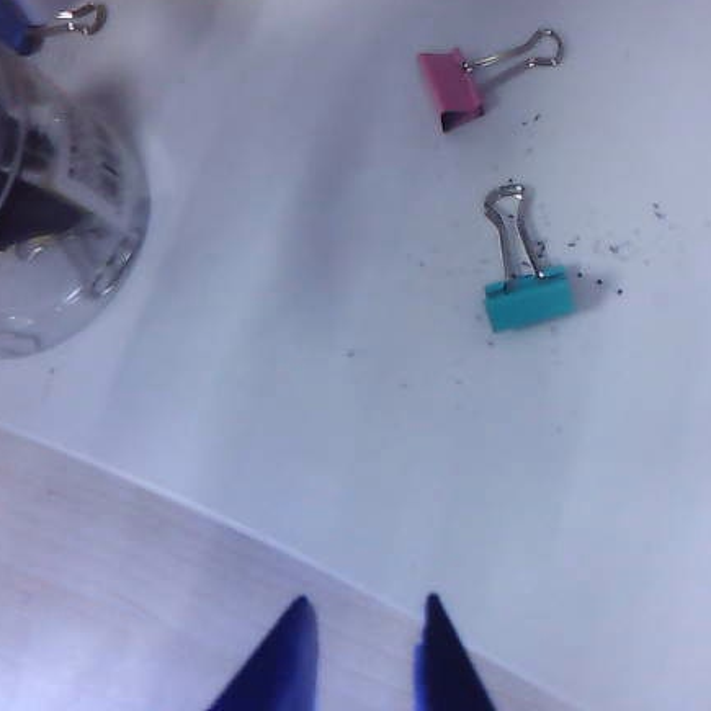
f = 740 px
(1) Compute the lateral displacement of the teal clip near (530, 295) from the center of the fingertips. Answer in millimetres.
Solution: 32 millimetres to the right
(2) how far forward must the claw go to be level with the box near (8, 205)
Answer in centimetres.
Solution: 14 centimetres
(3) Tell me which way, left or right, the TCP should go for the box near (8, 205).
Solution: Left
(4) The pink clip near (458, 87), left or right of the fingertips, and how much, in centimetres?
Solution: 1 centimetre to the right
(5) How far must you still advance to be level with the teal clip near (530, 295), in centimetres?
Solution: 13 centimetres
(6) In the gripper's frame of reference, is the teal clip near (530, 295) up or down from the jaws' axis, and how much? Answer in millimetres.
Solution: 29 millimetres down
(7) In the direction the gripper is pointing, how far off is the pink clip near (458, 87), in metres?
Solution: 0.20 metres
